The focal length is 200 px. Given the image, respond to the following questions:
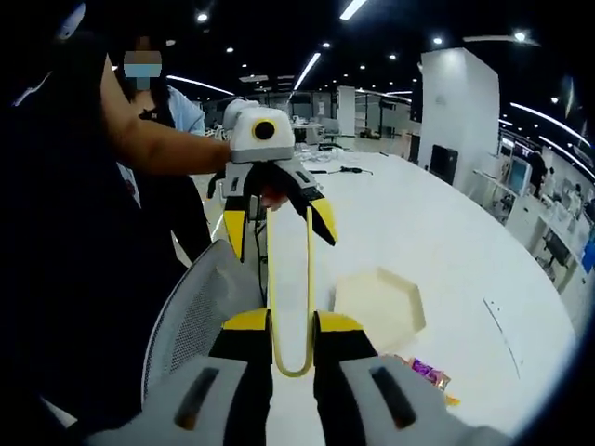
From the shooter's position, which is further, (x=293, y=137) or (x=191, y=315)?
(x=191, y=315)

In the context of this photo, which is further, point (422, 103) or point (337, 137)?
point (337, 137)

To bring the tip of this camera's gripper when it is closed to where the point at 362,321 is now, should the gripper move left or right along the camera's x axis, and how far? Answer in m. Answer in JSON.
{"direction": "right", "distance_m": 0.127}

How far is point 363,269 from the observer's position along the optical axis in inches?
18.72

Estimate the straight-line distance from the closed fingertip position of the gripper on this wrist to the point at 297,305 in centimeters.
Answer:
29.7

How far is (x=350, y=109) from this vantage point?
17.908ft

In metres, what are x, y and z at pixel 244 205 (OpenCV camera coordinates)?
(-0.056, -0.022, 0.214)

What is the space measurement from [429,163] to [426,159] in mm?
103

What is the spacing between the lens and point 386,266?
1.573 feet

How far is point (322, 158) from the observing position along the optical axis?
1.385 m

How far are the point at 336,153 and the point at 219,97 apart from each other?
6.074 metres

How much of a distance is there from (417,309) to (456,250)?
0.348 meters

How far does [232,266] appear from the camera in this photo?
38.9cm

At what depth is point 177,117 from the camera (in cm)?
65.6

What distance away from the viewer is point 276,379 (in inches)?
10.19

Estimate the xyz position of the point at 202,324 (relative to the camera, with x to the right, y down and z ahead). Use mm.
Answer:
(-157, 170, 277)

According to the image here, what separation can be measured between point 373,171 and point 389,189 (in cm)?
30.9

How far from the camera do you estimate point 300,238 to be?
60.4cm

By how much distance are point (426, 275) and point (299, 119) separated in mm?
6014

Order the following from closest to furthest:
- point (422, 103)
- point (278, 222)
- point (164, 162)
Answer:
1. point (164, 162)
2. point (278, 222)
3. point (422, 103)

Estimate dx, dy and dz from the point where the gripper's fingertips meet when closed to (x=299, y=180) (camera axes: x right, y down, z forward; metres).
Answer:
(-0.005, -0.106, 0.094)

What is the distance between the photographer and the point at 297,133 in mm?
5139

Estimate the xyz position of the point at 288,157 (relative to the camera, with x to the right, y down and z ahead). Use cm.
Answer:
(-0.7, -8.4, 23.4)

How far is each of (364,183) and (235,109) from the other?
91.5 centimetres

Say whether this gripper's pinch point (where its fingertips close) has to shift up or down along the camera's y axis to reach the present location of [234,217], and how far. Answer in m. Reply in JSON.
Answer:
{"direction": "up", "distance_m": 0.063}

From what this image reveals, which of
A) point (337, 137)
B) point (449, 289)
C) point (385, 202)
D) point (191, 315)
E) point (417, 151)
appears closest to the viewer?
point (191, 315)

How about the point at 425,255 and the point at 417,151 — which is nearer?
the point at 425,255
